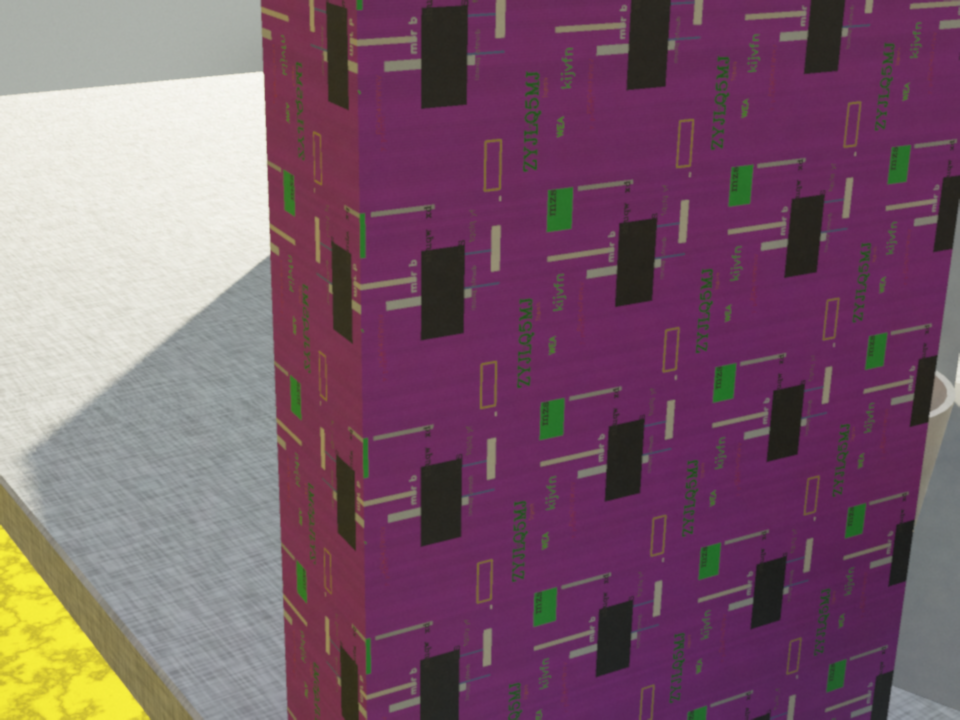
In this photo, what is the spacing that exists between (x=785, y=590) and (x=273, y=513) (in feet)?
0.89

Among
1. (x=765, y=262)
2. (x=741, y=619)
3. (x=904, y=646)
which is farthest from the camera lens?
(x=904, y=646)

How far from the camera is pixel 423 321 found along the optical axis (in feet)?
1.16

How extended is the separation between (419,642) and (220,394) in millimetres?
412

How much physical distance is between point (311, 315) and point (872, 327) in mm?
171

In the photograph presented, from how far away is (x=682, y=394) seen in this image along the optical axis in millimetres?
403

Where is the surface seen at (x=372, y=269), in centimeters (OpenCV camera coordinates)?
(-2.5, -2.1, 34.2)

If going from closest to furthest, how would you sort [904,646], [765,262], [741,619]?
[765,262] → [741,619] → [904,646]

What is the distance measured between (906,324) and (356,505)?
0.597 feet

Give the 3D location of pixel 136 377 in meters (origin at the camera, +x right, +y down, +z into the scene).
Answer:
(-0.189, 0.010, 0.796)

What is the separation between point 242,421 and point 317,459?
364mm

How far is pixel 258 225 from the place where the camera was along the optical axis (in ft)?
3.56

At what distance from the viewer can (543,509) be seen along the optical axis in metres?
0.39

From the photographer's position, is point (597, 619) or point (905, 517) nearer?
point (597, 619)

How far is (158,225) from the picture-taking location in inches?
42.49

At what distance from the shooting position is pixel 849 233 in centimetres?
41.4

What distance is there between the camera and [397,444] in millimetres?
362

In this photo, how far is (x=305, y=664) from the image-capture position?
424mm

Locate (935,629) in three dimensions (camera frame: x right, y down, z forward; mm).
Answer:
(178, 105, 564)

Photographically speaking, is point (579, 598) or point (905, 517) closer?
point (579, 598)

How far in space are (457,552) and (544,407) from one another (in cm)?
4.5

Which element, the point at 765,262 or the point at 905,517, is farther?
the point at 905,517

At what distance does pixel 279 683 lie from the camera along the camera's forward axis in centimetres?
52.3
